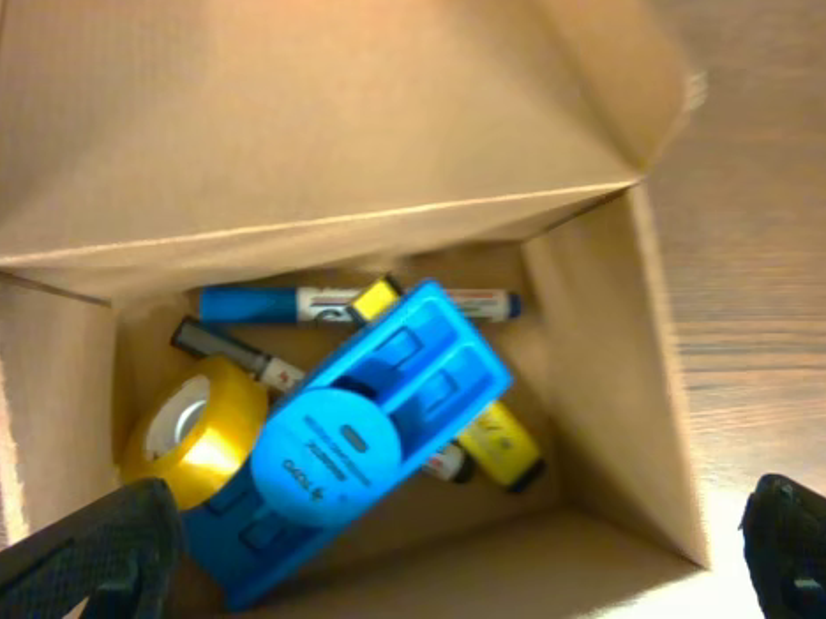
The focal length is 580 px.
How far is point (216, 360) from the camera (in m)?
0.22
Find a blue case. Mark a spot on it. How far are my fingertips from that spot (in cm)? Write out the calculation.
Where the fingertips would meet: at (459, 505), depth: about 9.5 cm
Blue case: at (412, 380), depth: about 21.4 cm
Forward = object depth - fingertip depth = 21.4 - 9.5 = 11.9 cm
Right of the fingertips: about -1.9 cm
Down from the fingertips: about -0.5 cm
Straight-line distance = sqrt(forward^2 + right^2 + down^2) = sqrt(11.9^2 + (-1.9)^2 + (-0.5)^2) = 12.1 cm
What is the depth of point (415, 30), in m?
0.21
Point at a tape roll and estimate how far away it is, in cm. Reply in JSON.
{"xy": [191, 441], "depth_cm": 18.9}
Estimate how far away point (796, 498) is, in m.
0.08
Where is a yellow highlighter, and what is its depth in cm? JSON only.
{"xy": [496, 441], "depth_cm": 25.3}
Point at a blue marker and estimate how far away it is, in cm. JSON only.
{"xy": [235, 304], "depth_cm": 23.1}
